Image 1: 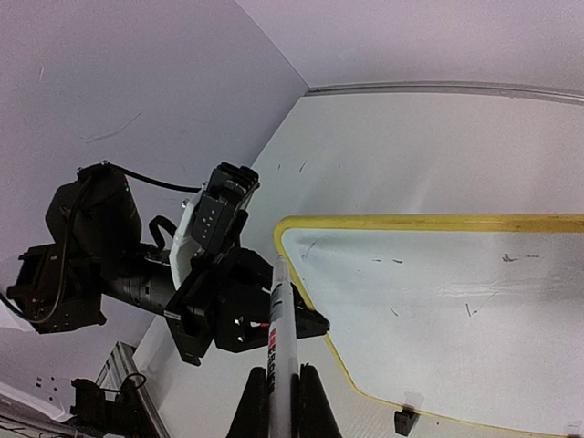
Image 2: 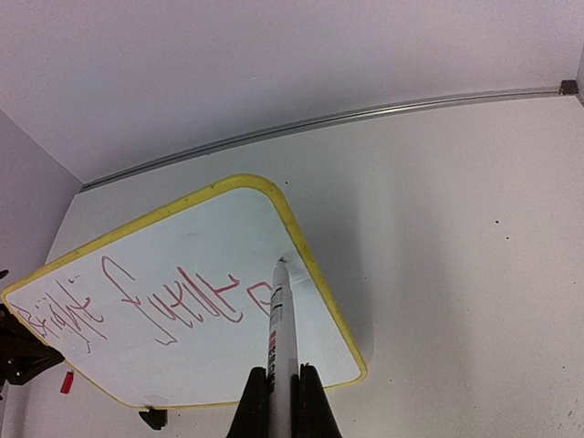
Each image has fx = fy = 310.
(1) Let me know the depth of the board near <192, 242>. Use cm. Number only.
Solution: 16.7
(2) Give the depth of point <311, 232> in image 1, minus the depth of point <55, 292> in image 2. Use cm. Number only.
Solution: -3.3
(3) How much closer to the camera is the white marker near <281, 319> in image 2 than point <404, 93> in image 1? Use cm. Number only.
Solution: 37.3
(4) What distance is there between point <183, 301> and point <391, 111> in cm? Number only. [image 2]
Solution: 41.0
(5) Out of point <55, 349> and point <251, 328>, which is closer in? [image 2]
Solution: point <251, 328>
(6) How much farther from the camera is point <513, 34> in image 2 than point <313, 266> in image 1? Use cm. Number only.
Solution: 12.6
